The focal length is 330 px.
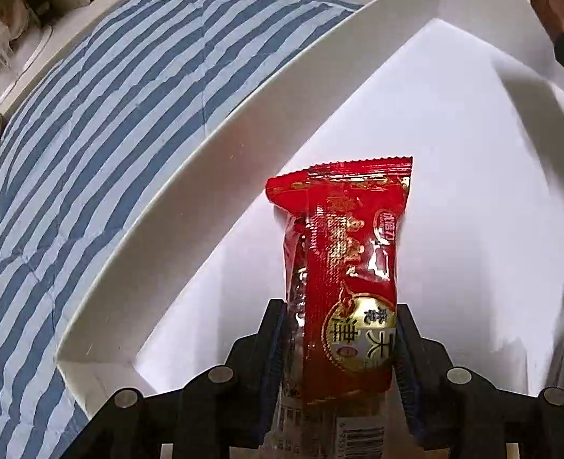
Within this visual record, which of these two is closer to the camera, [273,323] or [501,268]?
[273,323]

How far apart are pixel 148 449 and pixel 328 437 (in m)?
0.058

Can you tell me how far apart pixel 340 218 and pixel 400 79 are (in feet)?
0.418

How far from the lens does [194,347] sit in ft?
0.473

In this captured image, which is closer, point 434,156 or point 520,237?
point 520,237

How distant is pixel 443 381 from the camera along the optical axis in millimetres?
65

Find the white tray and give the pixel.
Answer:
[209,155]

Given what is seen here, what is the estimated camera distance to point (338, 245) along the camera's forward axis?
107 millimetres

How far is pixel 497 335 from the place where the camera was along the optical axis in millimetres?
123

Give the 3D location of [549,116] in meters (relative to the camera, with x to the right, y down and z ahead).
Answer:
(0.173, -0.076, 0.159)

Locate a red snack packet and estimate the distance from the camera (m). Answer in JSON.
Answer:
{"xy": [343, 283], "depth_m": 0.102}

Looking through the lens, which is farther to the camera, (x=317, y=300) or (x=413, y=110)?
(x=413, y=110)

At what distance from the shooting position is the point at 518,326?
122mm

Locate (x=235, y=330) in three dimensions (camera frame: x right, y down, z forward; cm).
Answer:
(-2.2, 4.5, 14.4)

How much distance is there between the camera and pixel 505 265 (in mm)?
134

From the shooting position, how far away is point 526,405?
54 millimetres

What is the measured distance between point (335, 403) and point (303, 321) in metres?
0.029

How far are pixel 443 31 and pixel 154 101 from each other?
0.702 ft

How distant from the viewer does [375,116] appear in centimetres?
17.5
